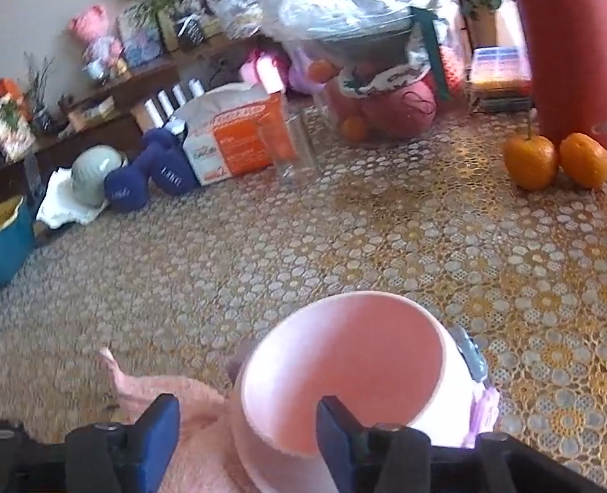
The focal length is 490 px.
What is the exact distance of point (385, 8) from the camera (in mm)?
479

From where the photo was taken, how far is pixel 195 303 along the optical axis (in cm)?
42.2

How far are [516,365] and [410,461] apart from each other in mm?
220

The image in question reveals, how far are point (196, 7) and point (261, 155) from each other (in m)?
1.581

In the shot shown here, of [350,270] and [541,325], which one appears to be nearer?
[541,325]

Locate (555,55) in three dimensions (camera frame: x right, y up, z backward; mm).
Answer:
(225, 172, -366)

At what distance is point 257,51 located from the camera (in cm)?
181.7

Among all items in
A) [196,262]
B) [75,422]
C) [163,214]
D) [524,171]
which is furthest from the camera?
[163,214]

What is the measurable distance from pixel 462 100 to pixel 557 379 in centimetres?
40.8

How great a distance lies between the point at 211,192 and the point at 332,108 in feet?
0.606

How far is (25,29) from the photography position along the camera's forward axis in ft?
6.699

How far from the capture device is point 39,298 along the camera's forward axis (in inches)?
21.35

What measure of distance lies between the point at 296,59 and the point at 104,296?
1.209 feet

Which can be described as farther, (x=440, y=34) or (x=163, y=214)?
(x=163, y=214)

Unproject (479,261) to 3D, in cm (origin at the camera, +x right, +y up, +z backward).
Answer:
(13.3, -0.9, -35.2)

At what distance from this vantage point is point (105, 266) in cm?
54.5

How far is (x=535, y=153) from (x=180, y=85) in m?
1.851

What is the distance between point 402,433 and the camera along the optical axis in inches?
3.59

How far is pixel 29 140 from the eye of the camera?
2.270 m

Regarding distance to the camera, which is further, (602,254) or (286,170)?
(286,170)

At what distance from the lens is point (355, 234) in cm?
43.1

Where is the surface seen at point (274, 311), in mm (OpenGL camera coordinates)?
(-22, -51, -379)

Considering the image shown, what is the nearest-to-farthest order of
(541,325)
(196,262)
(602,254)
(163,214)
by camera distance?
(541,325), (602,254), (196,262), (163,214)
